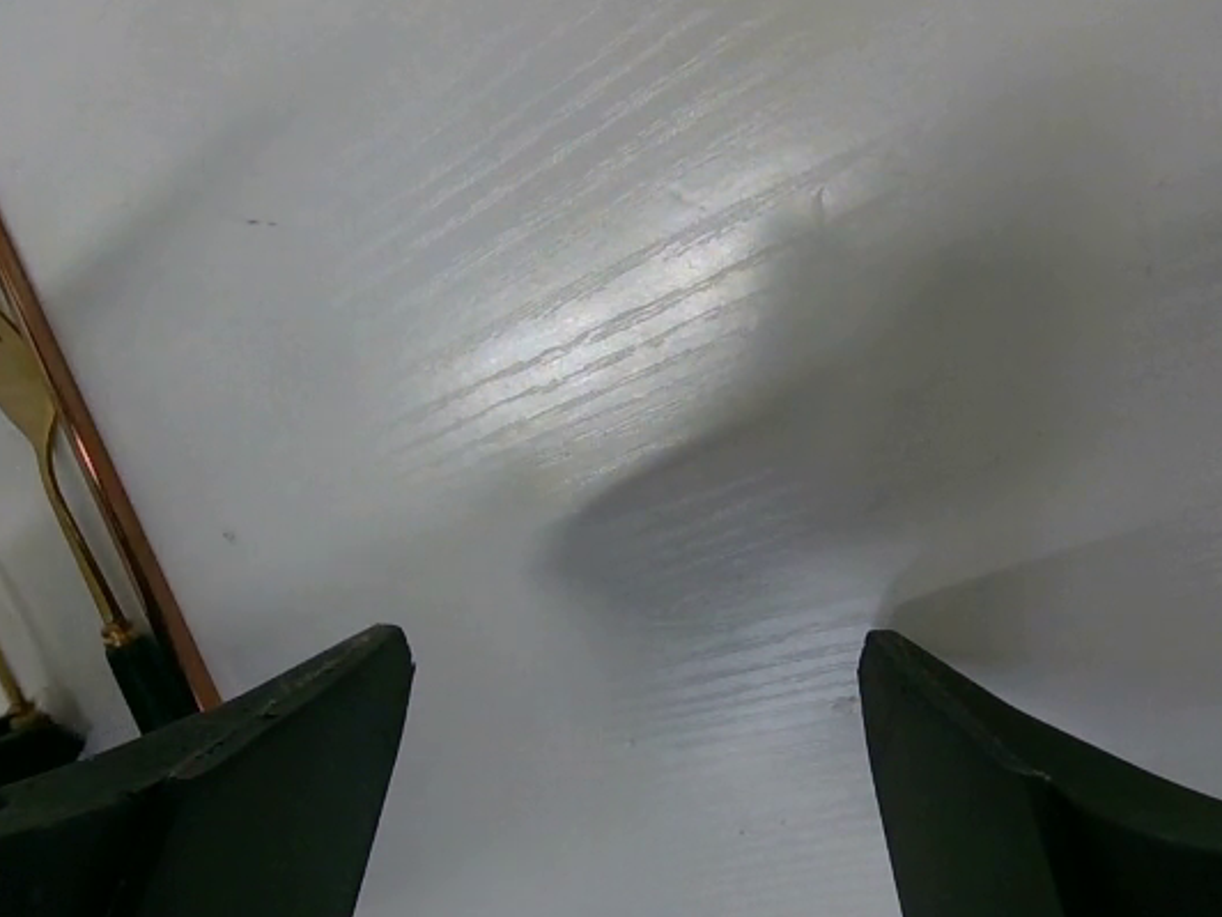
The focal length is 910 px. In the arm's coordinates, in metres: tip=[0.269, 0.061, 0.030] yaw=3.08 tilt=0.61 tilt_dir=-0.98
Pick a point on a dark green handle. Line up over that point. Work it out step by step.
Dark green handle: at (157, 695)
Spot straight below the gripper: (675, 601)
Error right in the picture ≈ -0.138 m
Error up in the picture ≈ -0.051 m
Picture right, in the arm's axes = (cos(yaw), sin(yaw)) = (cos(3.08), sin(3.08)) = (-0.998, 0.062)
Picture up, in the arm's axes = (-sin(yaw), cos(yaw)) = (-0.062, -0.998)
Move = error right × picture right + error up × picture up = -0.138 × (-0.998, 0.062) + (-0.051) × (-0.062, -0.998) = (0.141, 0.042) m
Goal = tip + move = (0.269, 0.061) + (0.141, 0.042) = (0.410, 0.103) m
Length of the move = √(0.141² + 0.042²) = 0.147 m
Already lined up (within 0.02 m)? 0.147 ≥ 0.02, so no
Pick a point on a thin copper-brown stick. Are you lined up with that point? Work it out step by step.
Thin copper-brown stick: at (90, 453)
Spot straight below the gripper: (675, 601)
Error right in the picture ≈ -0.146 m
Error up in the picture ≈ 0.011 m
Picture right, in the arm's axes = (cos(yaw), sin(yaw)) = (cos(3.08), sin(3.08)) = (-0.998, 0.062)
Picture up, in the arm's axes = (-sin(yaw), cos(yaw)) = (-0.062, -0.998)
Move = error right × picture right + error up × picture up = -0.146 × (-0.998, 0.062) + 0.011 × (-0.062, -0.998) = (0.145, -0.020) m
Goal = tip + move = (0.269, 0.061) + (0.145, -0.020) = (0.414, 0.041) m
Length of the move = √(0.145² + (-0.020)²) = 0.146 m
Lined up (within 0.02 m)? 0.146 ≥ 0.02, so no
